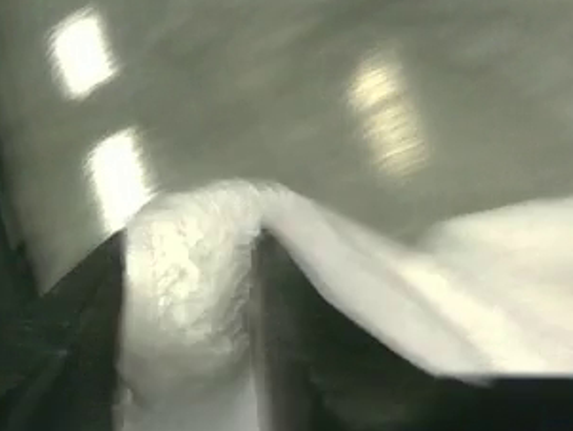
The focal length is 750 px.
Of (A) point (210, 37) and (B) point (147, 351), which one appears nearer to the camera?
(B) point (147, 351)

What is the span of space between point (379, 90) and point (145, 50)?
0.135 meters

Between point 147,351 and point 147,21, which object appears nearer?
point 147,351

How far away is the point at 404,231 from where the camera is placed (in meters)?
0.408

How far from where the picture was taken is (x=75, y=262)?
16.24 inches

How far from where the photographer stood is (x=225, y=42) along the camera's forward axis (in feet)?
1.380

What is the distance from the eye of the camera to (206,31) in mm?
422

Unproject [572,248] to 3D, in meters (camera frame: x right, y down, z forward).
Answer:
(0.147, 0.017, 0.402)

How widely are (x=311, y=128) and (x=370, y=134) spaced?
32 mm

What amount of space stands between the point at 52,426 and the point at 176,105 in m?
0.354

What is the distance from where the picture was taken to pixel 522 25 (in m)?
0.415

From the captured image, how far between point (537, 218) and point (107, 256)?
324mm

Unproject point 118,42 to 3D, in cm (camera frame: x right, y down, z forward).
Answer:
(-9.7, -10.0, 42.3)

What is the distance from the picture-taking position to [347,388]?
7.7 cm

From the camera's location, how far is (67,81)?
0.422m

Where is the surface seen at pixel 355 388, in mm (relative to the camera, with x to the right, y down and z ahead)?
(7, 17, 77)

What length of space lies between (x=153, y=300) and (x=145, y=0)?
32.9 centimetres

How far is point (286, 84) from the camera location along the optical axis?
16.42 inches

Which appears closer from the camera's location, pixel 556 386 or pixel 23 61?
pixel 556 386

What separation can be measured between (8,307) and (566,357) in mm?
290

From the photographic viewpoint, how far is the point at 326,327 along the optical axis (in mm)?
96

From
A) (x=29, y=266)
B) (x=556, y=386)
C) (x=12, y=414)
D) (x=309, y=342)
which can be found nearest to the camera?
(x=556, y=386)

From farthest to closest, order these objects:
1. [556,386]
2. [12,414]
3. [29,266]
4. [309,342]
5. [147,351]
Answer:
[29,266] → [147,351] → [309,342] → [12,414] → [556,386]
